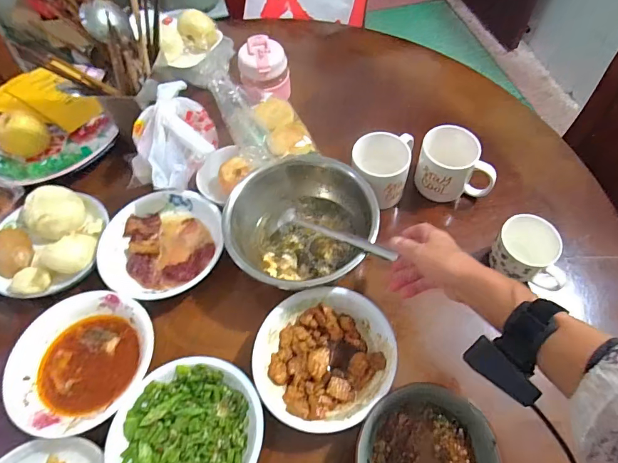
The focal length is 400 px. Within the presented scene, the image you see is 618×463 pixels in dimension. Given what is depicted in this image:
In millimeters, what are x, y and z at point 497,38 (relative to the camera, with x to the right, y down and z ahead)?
(1112, -1134, 2253)

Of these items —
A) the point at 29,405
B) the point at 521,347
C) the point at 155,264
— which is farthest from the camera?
the point at 155,264

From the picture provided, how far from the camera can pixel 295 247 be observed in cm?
63.1

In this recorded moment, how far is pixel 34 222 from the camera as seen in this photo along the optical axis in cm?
66.5

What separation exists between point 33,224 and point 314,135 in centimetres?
50.3

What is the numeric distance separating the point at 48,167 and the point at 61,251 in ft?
0.656

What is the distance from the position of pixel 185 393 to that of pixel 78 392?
13.9 centimetres

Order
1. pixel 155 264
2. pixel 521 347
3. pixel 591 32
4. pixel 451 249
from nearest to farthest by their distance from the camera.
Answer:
pixel 521 347, pixel 451 249, pixel 155 264, pixel 591 32

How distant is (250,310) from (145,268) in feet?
0.550

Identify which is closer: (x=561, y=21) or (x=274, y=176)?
(x=274, y=176)

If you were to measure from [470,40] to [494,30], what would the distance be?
0.569 feet

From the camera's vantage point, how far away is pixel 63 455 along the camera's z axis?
0.525 meters

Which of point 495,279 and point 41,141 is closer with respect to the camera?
point 495,279

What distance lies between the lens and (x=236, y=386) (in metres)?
0.518

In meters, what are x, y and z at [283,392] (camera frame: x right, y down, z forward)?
(-0.031, 0.207, 0.520)

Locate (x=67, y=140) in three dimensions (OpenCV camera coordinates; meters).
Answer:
(-0.445, -0.169, 0.797)

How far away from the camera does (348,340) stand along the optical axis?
1.783ft

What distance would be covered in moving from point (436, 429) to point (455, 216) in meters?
0.384

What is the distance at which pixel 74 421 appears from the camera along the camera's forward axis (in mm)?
509

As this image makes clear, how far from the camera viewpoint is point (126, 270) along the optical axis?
0.626m

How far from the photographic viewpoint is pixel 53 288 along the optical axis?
62.6 cm

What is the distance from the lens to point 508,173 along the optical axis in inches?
27.81

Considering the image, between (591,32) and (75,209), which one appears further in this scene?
(591,32)
